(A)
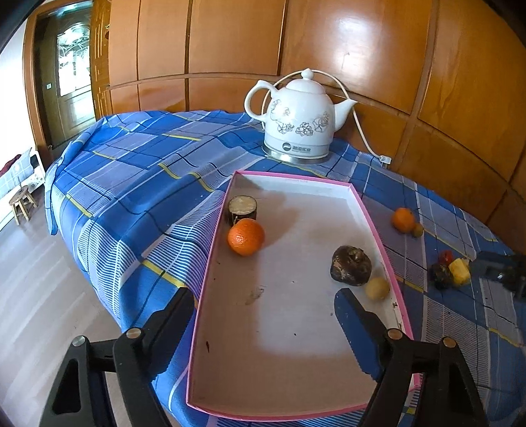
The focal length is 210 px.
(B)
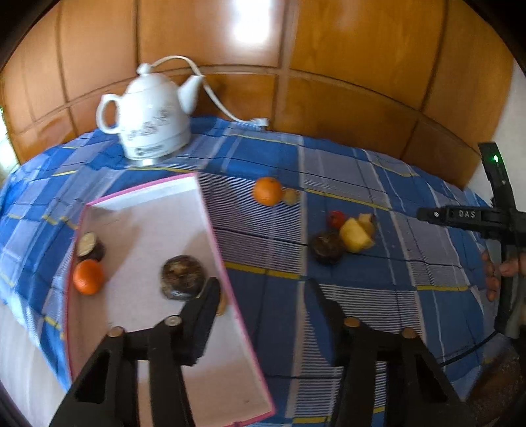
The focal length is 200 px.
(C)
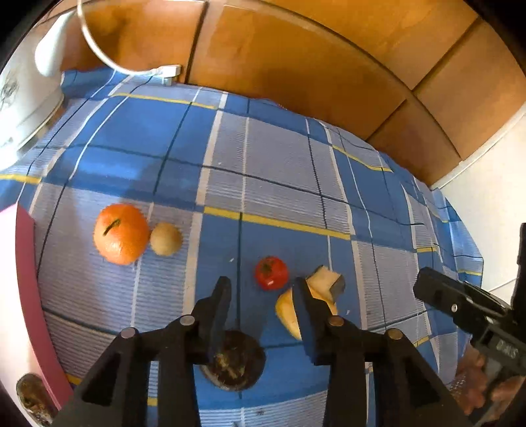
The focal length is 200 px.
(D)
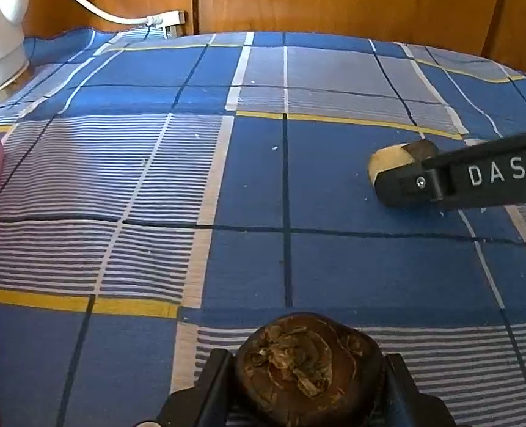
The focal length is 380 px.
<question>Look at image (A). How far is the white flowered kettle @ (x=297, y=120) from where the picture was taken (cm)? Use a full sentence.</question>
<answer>From where the picture was taken, the white flowered kettle @ (x=297, y=120) is about 37.3 cm away.</answer>
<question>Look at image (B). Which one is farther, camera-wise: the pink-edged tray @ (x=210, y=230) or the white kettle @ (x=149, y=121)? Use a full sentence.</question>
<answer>Measured from the camera, the farther of the pink-edged tray @ (x=210, y=230) and the white kettle @ (x=149, y=121) is the white kettle.</answer>
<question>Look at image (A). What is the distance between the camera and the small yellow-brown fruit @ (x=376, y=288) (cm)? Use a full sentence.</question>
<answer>From the lens, the small yellow-brown fruit @ (x=376, y=288) is about 18.0 cm away.</answer>
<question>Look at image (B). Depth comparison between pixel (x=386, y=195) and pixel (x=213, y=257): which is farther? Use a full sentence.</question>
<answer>Of the pair pixel (x=386, y=195) and pixel (x=213, y=257), the one farther out is pixel (x=386, y=195).</answer>
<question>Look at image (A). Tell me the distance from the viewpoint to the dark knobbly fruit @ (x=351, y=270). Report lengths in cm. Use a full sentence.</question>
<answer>The dark knobbly fruit @ (x=351, y=270) sits 19.7 cm from the camera.</answer>
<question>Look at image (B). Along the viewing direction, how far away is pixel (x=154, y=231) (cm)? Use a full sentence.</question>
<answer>The camera sees pixel (x=154, y=231) at a depth of 23.6 cm.</answer>
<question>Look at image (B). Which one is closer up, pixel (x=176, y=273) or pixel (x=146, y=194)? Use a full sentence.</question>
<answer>Between pixel (x=176, y=273) and pixel (x=146, y=194), the one more in the foreground is pixel (x=176, y=273).</answer>
